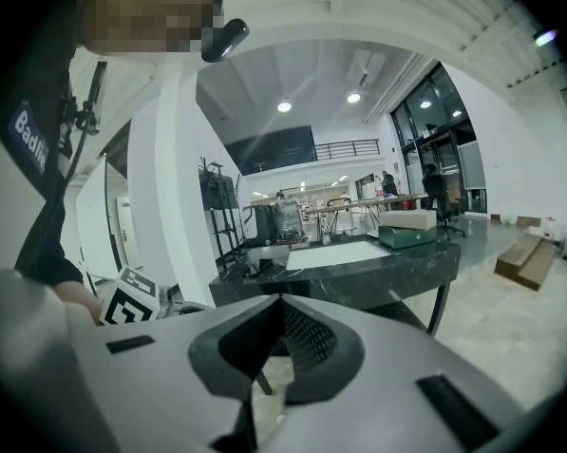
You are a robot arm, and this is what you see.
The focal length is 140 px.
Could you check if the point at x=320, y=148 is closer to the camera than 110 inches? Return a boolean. false
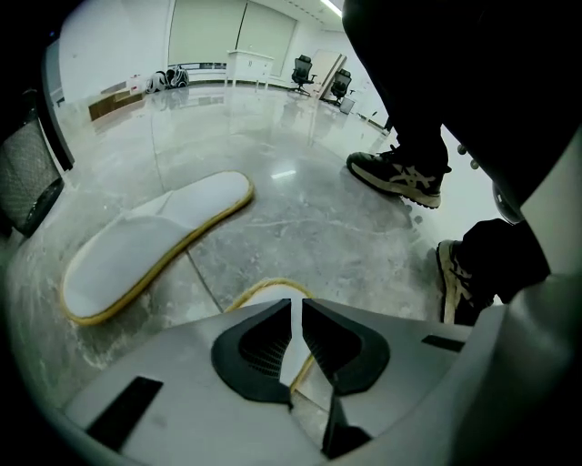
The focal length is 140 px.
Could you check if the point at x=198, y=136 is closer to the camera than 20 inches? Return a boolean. true
